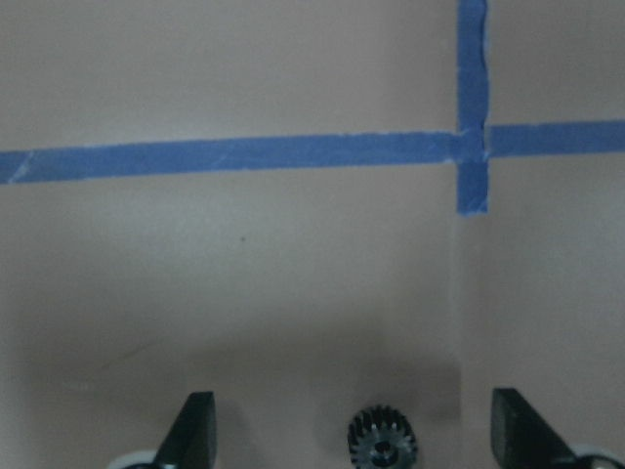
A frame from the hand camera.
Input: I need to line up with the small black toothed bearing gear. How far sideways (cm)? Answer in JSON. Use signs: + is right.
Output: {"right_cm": 0.9}
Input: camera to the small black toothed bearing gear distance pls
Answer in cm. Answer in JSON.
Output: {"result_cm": 14.5}
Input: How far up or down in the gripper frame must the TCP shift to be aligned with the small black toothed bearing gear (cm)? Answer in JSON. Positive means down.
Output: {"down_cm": 0.5}
